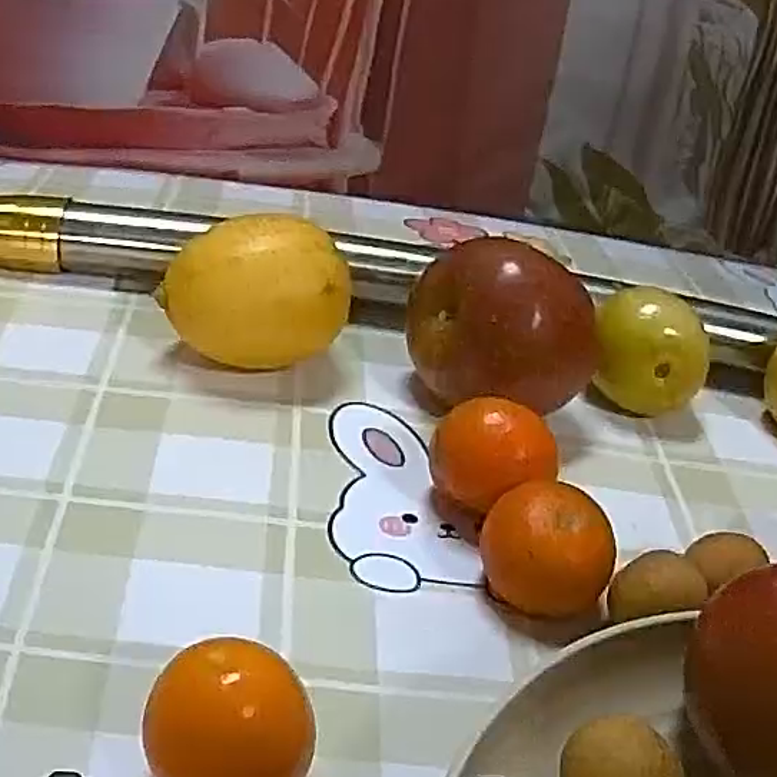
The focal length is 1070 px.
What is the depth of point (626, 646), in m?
0.242
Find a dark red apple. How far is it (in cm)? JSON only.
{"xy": [504, 325], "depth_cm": 32.8}
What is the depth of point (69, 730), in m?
0.238
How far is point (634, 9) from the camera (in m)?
0.638
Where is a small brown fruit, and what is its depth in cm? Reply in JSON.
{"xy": [618, 776], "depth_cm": 20.7}
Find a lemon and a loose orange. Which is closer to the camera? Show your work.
Lemon: at (258, 294), depth ~ 33.9 cm
Loose orange: at (229, 726), depth ~ 20.4 cm
Compare the depths: 20.4 < 33.9
Closer: loose orange
